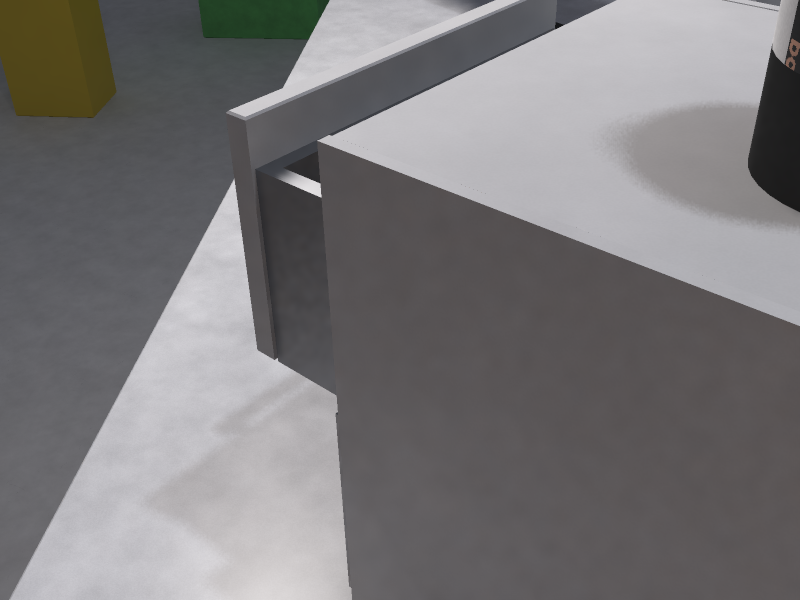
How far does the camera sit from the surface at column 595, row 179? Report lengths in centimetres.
30.7

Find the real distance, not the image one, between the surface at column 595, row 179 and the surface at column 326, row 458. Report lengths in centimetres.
32.9

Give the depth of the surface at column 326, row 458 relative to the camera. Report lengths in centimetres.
58.5

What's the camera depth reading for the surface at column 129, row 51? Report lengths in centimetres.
360.6

